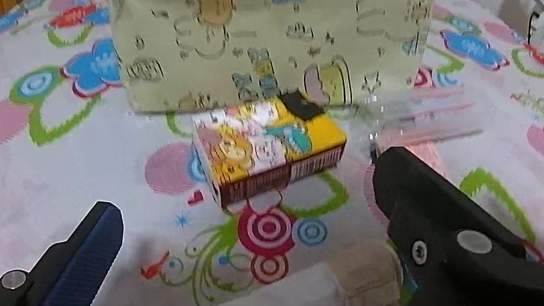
End to end, the yellow cartoon-printed box near 256,147 spans about 3.0 in.
Relative to the camera, the pale-yellow cartoon fabric bag near 224,13 sits at a depth of 7.4 in.
